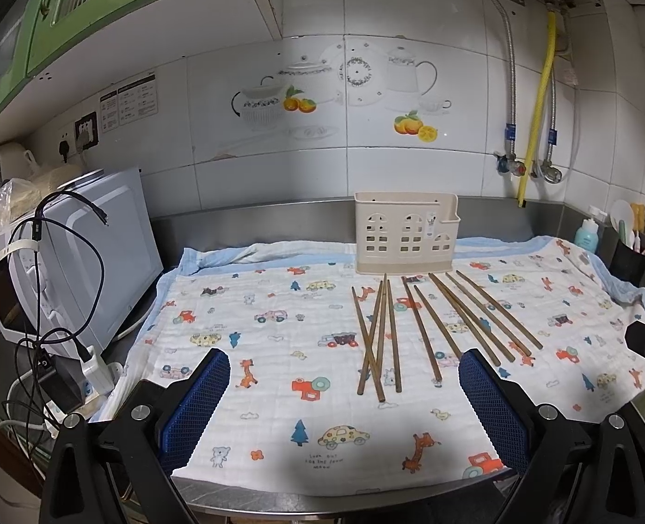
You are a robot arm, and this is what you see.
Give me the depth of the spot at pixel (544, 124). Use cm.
The camera is 49.5cm from the spot at pixel (544, 124).
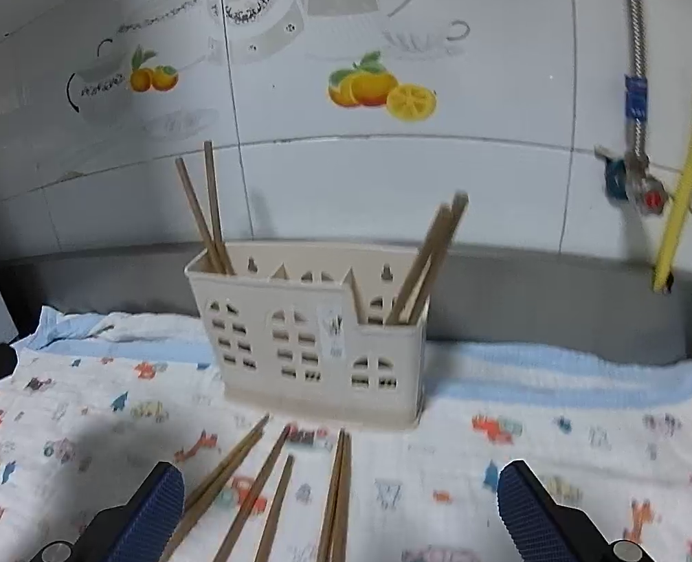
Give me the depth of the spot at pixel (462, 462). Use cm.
The camera is 31.2cm from the spot at pixel (462, 462).
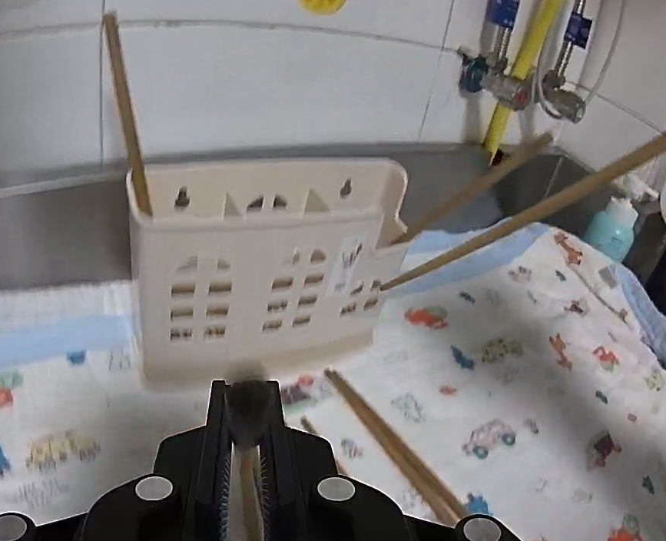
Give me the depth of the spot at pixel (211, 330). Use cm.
The camera is 29.7cm from the spot at pixel (211, 330).
